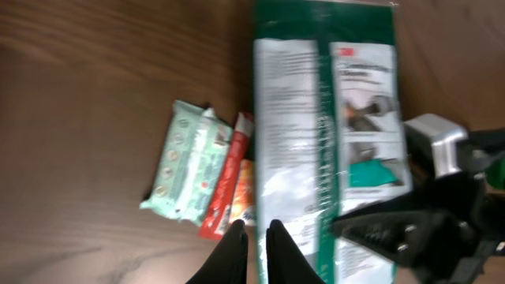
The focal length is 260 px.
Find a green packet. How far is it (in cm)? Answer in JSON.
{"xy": [199, 136], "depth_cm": 28.2}
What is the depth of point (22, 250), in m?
0.240
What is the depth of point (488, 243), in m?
0.194
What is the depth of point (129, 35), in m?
0.281
